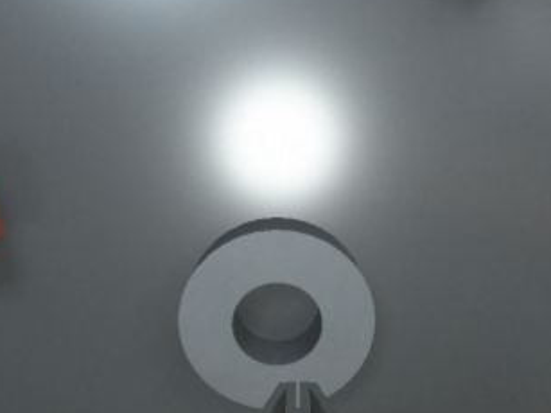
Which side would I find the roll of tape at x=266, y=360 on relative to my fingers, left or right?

Left

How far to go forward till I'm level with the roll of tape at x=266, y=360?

~62 mm

